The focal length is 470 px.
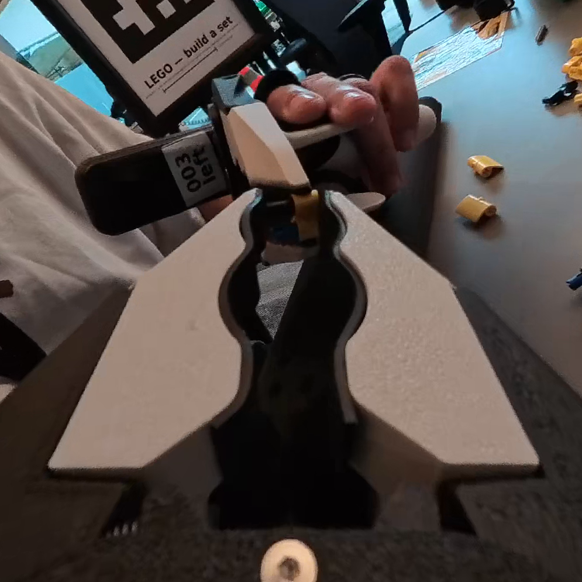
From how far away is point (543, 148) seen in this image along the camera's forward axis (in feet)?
0.958

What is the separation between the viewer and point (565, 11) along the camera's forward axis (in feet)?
1.314

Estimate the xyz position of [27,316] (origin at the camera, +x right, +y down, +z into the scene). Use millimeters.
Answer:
(-176, 13, 322)

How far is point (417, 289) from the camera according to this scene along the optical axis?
95mm

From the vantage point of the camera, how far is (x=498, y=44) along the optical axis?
44.7 centimetres

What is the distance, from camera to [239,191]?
0.808 ft

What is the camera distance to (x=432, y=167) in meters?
0.354

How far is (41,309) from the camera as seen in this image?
32.8cm

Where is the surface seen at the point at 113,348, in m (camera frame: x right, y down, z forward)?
(-0.031, 0.009, 0.084)

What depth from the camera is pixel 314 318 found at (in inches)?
11.39

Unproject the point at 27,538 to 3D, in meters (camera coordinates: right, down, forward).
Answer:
(-0.031, 0.029, 0.060)

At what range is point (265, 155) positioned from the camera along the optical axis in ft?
0.502
